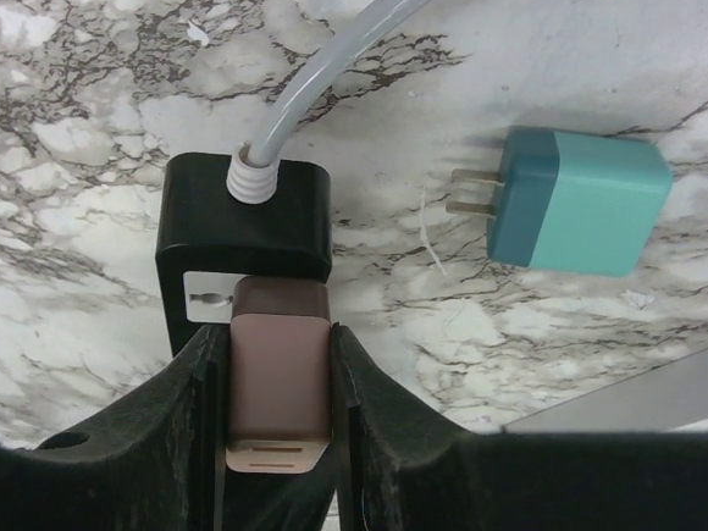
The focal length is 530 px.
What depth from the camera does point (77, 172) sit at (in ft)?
0.769

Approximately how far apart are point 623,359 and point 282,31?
191 millimetres

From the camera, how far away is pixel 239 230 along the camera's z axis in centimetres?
14.5

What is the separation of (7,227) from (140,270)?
0.263ft

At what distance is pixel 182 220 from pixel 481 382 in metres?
0.174

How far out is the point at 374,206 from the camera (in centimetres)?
21.4

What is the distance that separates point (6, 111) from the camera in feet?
0.727

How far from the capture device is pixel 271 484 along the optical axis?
0.652 feet

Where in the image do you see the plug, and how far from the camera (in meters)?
(277, 388), 0.127 meters

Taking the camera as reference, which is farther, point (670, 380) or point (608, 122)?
point (670, 380)

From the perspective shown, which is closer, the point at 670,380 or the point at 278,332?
the point at 278,332

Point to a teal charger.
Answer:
(585, 200)

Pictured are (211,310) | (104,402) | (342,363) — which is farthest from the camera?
(104,402)

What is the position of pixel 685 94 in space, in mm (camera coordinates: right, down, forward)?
(98, -51, 168)

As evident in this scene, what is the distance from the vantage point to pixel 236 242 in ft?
0.470

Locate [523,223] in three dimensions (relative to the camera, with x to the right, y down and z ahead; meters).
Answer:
(0.053, -0.013, 0.174)

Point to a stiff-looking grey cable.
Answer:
[328,60]

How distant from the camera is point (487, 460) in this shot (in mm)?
33

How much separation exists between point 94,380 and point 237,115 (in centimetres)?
23.6

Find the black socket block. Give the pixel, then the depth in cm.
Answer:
(243, 225), 14.6 cm

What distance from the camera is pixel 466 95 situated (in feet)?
0.591
